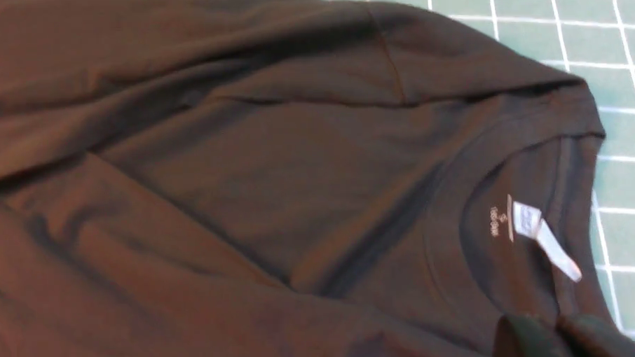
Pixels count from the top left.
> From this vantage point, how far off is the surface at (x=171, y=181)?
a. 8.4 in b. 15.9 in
b
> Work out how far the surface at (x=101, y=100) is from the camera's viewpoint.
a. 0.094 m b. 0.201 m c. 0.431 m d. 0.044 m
c
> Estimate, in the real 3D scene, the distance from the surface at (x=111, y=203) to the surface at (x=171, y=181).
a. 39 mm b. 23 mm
a
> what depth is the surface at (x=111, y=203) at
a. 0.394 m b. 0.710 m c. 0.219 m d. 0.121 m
a
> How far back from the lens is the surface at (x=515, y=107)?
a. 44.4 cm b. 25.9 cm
a
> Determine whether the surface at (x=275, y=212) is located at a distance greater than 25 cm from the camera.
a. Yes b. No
a
